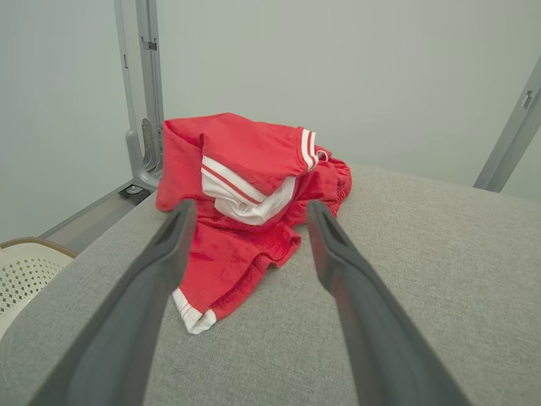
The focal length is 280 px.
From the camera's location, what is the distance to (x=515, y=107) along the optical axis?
0.63m

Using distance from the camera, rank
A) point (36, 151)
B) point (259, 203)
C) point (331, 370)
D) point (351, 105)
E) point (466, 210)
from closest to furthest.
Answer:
1. point (331, 370)
2. point (259, 203)
3. point (466, 210)
4. point (36, 151)
5. point (351, 105)

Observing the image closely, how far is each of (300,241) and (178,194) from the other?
0.12m

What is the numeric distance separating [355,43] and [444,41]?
0.581ft

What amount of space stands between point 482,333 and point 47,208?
0.77 meters

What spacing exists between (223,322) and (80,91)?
2.071ft

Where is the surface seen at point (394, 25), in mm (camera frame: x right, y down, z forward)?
(258, -369, 580)

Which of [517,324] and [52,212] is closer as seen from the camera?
[517,324]

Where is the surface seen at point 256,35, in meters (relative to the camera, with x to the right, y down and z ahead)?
(-0.032, -0.391, 0.631)

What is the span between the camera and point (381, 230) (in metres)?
0.31

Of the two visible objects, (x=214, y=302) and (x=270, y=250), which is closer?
(x=214, y=302)

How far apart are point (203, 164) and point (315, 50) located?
20.73 inches

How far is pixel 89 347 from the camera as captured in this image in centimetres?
5.5

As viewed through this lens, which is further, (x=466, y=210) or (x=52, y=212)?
(x=52, y=212)

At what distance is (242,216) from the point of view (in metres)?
0.25

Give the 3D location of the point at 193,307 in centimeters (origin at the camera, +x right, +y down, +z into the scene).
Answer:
(-5.7, 7.7, 20.1)

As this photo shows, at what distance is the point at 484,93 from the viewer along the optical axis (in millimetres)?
626

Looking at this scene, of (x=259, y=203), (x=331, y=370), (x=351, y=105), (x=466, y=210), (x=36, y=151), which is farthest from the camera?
(x=351, y=105)

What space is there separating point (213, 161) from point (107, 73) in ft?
1.90

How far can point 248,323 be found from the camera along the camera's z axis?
0.687ft

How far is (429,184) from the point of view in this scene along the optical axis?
16.67 inches

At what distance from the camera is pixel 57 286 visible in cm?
21.2

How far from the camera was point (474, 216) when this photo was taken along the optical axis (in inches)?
14.25
